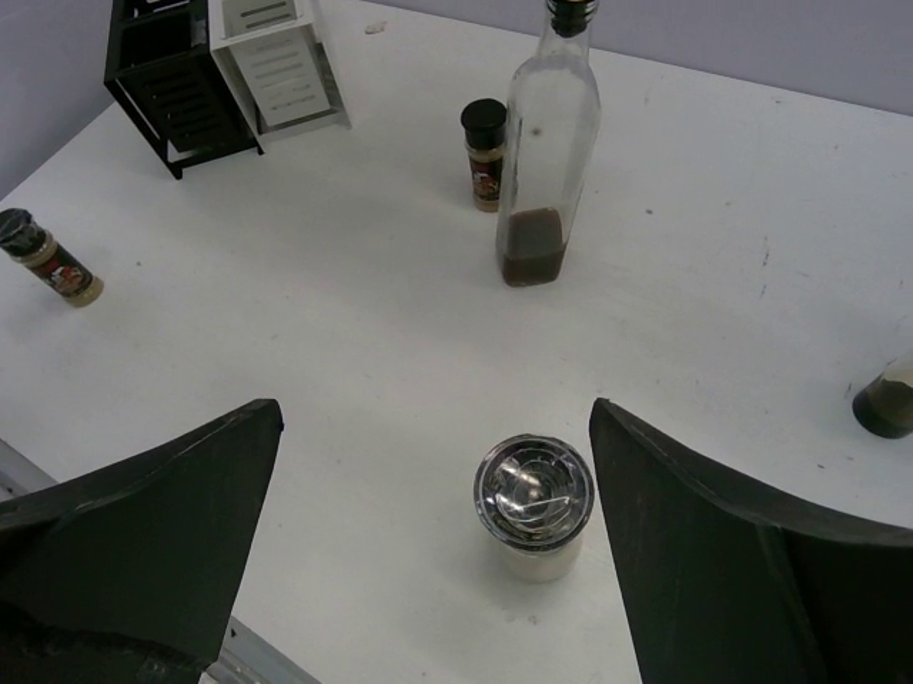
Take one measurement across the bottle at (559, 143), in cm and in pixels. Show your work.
Real size ≈ 5.8 cm
Edge pixels: (506, 139), (592, 146)
Size in pixels = √((592 - 506)² + (146 - 139)²) = 86 px
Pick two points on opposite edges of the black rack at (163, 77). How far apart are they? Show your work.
Real size ≈ 10.9 cm
Edge pixels: (119, 102), (215, 66)
Size in pixels = √((215 - 119)² + (102 - 66)²) = 103 px
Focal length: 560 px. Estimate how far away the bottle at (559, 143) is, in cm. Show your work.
Distance from the camera = focal length × real size / size in pixels = 560 × 5.8 / 86 = 37.8 cm
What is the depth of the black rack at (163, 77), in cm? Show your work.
Distance from the camera = focal length × real size / size in pixels = 560 × 10.9 / 103 = 59.3 cm
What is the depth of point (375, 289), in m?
0.534
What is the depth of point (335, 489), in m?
0.443
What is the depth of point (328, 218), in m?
0.588
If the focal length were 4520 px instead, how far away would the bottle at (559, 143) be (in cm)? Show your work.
Distance from the camera = focal length × real size / size in pixels = 4520 × 5.8 / 86 = 304.8 cm
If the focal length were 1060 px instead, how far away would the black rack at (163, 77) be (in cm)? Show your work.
Distance from the camera = focal length × real size / size in pixels = 1060 × 10.9 / 103 = 112.2 cm
